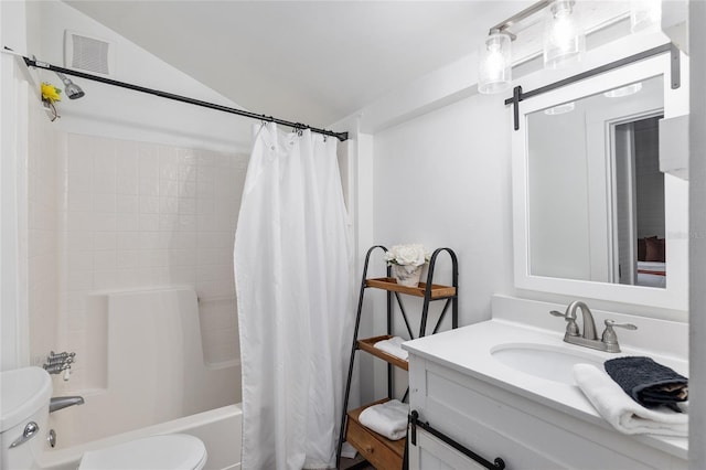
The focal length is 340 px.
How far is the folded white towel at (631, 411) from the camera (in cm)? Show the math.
Opposite edges: (574, 384), (688, 431)
Physical size ≈ 24.4 cm
Size in the image = sqrt((688 - 574)^2 + (431 - 384)^2) = 123 px
Distance = focal length * physical size / size in the image = 340 * 24.4 / 123 = 67.4 cm
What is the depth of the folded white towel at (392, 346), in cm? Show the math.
Opposite edges: (374, 344), (407, 358)
Physical size ≈ 18.6 cm
Size in the image = sqrt((407 - 374)^2 + (358 - 344)^2) = 36 px
Distance = focal length * physical size / size in the image = 340 * 18.6 / 36 = 175.7 cm
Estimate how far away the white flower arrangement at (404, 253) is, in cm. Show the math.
Opposite edges: (385, 253), (429, 256)
Physical size ≈ 22.0 cm
Size in the image = sqrt((429 - 385)^2 + (256 - 253)^2) = 44 px
Distance = focal length * physical size / size in the image = 340 * 22.0 / 44 = 170.0 cm
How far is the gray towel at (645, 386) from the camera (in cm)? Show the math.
Opposite edges: (604, 361), (686, 401)
Physical size ≈ 19.2 cm
Size in the image = sqrt((686 - 604)^2 + (401 - 361)^2) = 91 px
Distance = focal length * physical size / size in the image = 340 * 19.2 / 91 = 71.7 cm
